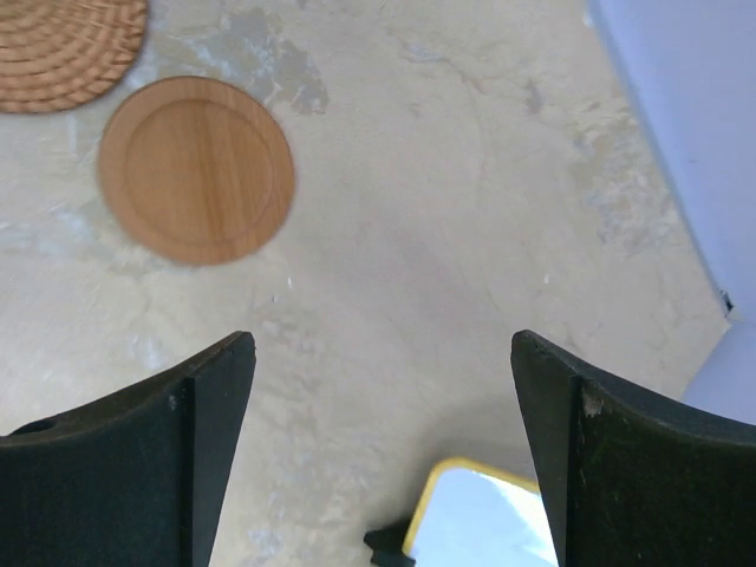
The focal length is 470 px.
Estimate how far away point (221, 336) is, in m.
0.258
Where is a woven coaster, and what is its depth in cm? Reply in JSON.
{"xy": [66, 50], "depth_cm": 18.9}
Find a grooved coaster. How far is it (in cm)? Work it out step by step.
Position in the image: (195, 165)
Opposite edges: (98, 170), (293, 170)
Size in pixels = 293 − 98 = 195 px
Actual size ≈ 8.9 cm
Distance = focal length × actual size ÷ size in pixels = 470 × 8.9 ÷ 195 = 21.5 cm
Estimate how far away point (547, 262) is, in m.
0.363
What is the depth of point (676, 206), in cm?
42.3
